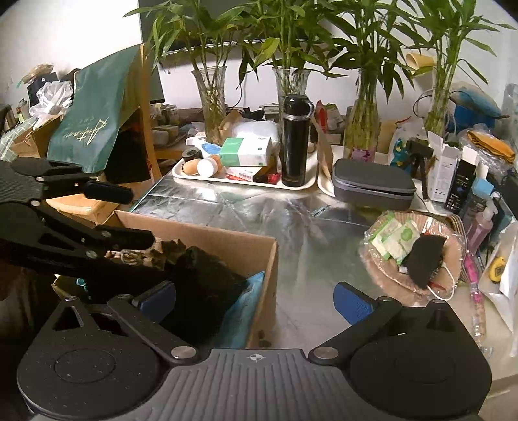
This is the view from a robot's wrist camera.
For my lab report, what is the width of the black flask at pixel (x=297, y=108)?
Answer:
6.3 centimeters
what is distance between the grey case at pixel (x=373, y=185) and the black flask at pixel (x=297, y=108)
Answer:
23.7 centimeters
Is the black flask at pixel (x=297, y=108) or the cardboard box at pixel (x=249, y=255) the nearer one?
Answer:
the cardboard box
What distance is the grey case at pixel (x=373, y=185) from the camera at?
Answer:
48.9 centimeters
